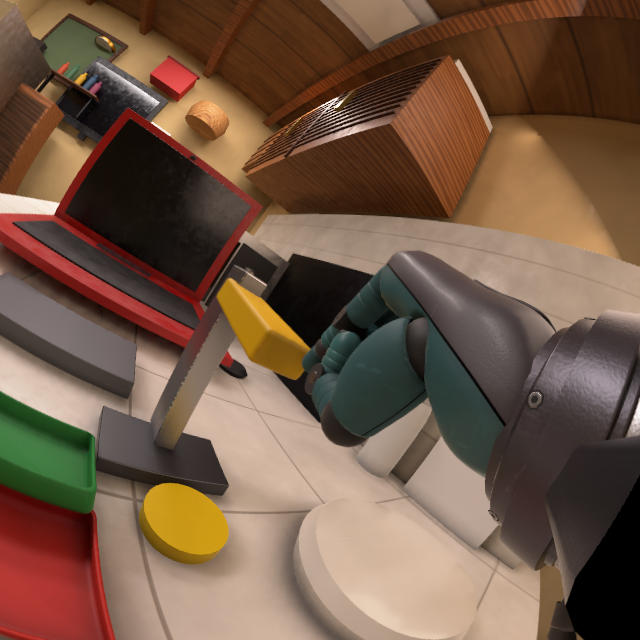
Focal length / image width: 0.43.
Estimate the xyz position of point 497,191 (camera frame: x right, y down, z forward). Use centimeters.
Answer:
(86.5, -62.6, 105.4)

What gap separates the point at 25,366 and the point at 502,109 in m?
2.324

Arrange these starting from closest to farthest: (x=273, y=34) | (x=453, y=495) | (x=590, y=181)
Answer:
(x=453, y=495) → (x=590, y=181) → (x=273, y=34)

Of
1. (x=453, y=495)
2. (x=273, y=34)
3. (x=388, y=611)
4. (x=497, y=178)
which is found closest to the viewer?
(x=388, y=611)

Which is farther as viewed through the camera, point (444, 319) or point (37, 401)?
point (37, 401)

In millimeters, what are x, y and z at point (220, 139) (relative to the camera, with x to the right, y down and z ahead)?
(-1128, -2047, 2536)

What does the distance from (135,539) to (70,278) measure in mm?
489

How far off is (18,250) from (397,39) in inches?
79.42

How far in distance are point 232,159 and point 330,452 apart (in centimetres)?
317.8

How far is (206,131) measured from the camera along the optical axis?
7.373 feet

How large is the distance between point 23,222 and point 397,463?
117.5cm

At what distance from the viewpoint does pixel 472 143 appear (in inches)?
44.17

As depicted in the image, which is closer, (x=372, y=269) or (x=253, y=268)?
(x=372, y=269)

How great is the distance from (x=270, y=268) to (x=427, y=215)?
32.97 inches

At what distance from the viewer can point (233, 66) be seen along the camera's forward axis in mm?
1960

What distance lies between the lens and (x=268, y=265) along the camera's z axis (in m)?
1.269

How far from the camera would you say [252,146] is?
2762 mm

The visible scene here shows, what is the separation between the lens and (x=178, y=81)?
182.6 cm

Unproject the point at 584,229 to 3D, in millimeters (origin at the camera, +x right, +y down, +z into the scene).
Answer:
(1035, -354, 687)

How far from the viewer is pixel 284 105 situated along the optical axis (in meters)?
2.220

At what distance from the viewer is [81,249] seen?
0.542m

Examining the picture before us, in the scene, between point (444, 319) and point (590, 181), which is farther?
point (590, 181)

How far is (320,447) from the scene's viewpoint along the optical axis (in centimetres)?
61.4
